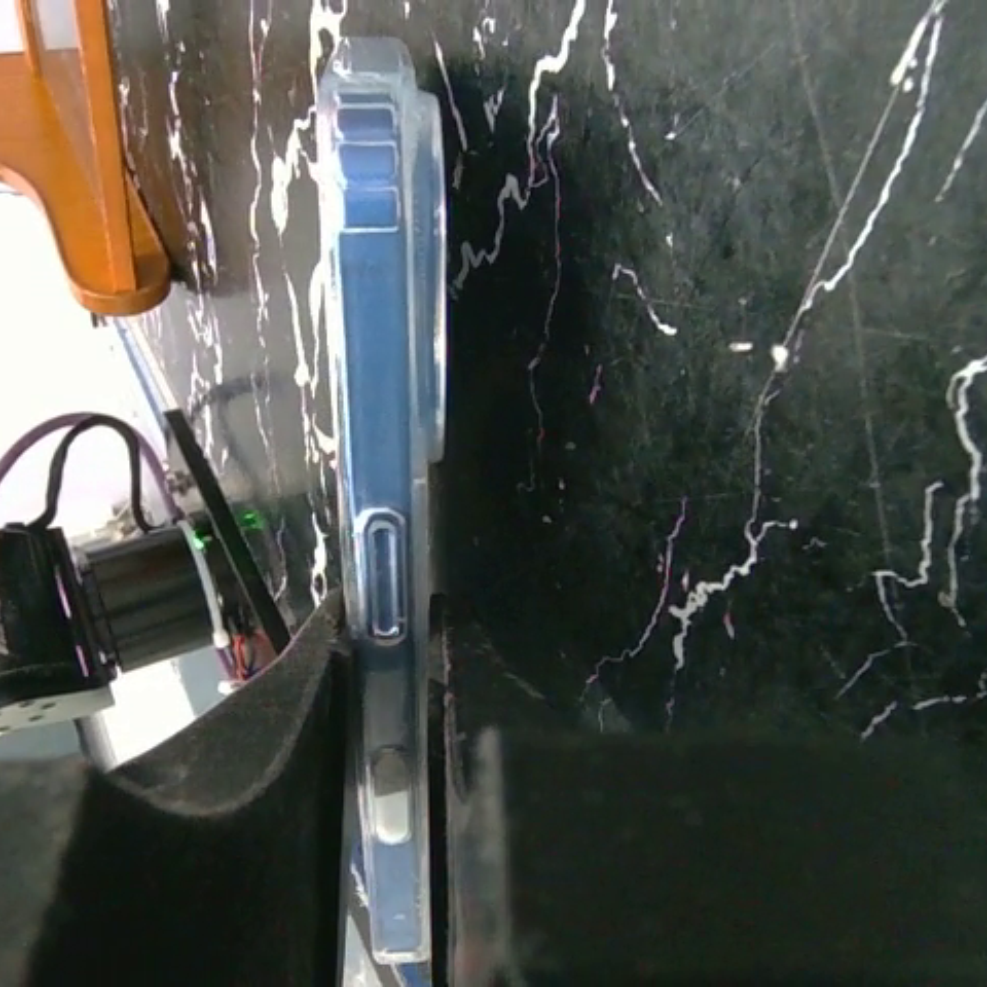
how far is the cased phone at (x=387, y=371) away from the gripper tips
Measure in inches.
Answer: 2.3
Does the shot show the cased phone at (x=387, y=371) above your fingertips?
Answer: yes
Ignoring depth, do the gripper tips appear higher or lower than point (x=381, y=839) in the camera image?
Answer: higher
